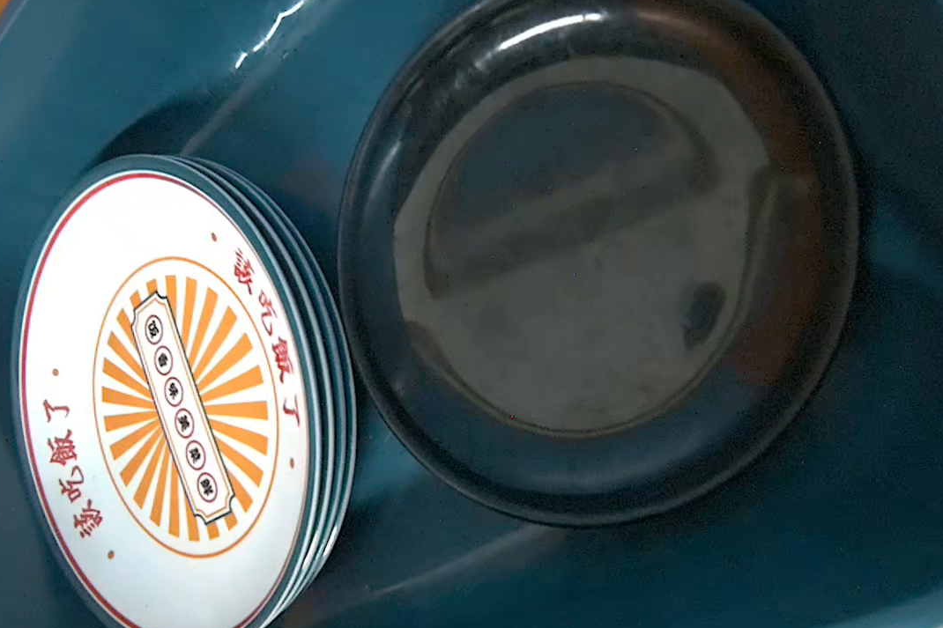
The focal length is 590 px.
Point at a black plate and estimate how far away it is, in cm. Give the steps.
Location: (594, 254)
Edge pixels: (344, 304), (855, 182)
Apparent size = √((855 − 344)² + (304 − 182)²) = 525 px
Actual size ≈ 14.7 cm
Distance = focal length × actual size ÷ apparent size = 590 × 14.7 ÷ 525 = 16.5 cm
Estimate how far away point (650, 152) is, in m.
0.159
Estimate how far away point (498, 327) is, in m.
0.187
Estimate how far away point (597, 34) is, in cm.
16.3
